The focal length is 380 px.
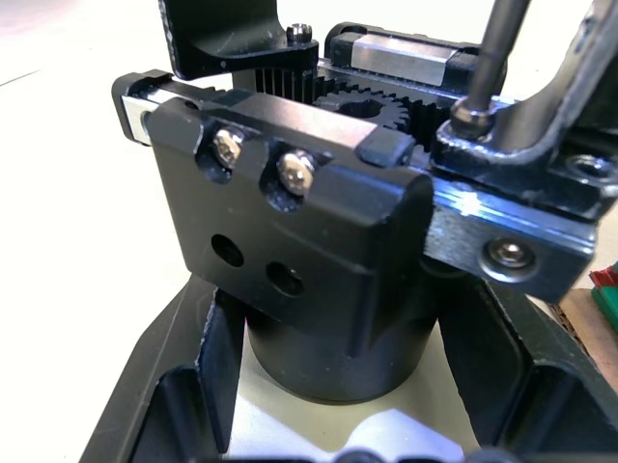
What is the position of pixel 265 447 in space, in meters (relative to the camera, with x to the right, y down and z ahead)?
(-0.010, 0.047, 0.082)

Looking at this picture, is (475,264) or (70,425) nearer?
(475,264)

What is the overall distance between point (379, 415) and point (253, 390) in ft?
0.097

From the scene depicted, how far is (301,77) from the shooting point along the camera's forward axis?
0.072 m

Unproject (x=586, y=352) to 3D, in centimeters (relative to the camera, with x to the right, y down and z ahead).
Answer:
(7.0, 3.1, 9.6)

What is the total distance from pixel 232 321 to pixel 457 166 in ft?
0.161

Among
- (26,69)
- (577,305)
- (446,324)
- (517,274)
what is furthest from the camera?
(26,69)

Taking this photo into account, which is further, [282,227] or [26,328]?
[26,328]

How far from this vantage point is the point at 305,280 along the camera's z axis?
0.169 ft

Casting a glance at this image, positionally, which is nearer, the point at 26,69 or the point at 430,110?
the point at 430,110

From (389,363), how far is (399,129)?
43 millimetres

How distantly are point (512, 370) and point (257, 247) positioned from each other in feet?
0.146

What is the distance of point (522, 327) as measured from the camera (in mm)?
61

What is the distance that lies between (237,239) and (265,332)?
1.12 inches

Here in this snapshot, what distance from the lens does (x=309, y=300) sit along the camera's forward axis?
0.174 ft

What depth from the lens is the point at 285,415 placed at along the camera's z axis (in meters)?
0.086

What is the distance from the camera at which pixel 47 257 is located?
12.1 cm

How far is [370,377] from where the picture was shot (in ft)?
0.243

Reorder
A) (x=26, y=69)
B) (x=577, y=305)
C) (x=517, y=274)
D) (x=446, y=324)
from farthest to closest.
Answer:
(x=26, y=69)
(x=577, y=305)
(x=446, y=324)
(x=517, y=274)

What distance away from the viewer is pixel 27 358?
96mm

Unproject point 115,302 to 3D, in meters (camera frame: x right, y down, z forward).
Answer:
(-0.055, 0.021, 0.108)

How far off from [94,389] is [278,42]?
8.8 cm

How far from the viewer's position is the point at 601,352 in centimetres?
9.5
